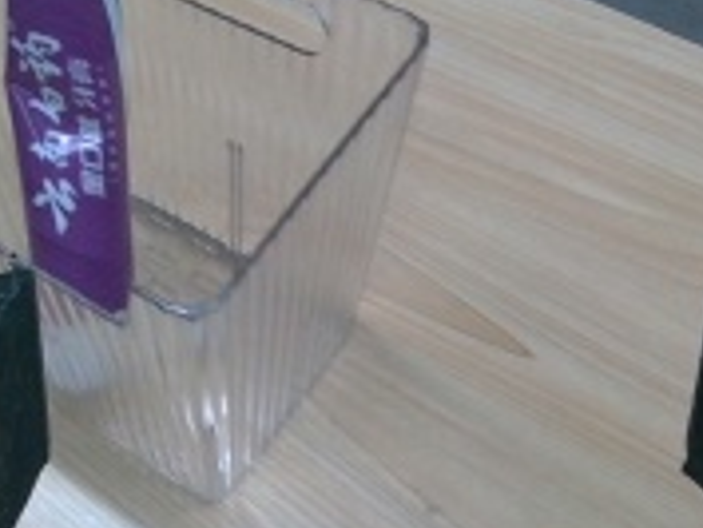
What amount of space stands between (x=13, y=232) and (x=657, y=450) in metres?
0.208

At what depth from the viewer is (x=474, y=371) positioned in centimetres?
27.9

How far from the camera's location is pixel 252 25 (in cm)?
22.6

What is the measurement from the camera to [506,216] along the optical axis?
0.318 m

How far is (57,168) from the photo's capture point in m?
0.220

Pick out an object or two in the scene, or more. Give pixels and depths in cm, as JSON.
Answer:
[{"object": "container", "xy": [252, 279], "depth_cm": 16.7}, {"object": "tube", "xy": [61, 85], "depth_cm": 21.1}]

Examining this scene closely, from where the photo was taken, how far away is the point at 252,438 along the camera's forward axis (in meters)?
0.232

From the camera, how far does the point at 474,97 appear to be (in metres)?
0.356

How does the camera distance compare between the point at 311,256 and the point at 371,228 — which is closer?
the point at 311,256

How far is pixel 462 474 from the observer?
10.12 inches

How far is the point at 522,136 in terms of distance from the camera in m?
0.344

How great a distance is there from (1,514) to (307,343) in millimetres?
153

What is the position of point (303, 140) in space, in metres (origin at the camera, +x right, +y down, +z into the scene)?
(-0.014, -0.035, 0.243)

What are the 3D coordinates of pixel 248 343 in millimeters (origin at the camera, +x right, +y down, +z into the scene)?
(-22, 17, 184)

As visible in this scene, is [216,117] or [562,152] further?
[562,152]

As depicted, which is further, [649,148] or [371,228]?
[649,148]

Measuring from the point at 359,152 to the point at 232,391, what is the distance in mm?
59

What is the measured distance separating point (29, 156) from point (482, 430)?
6.04 inches
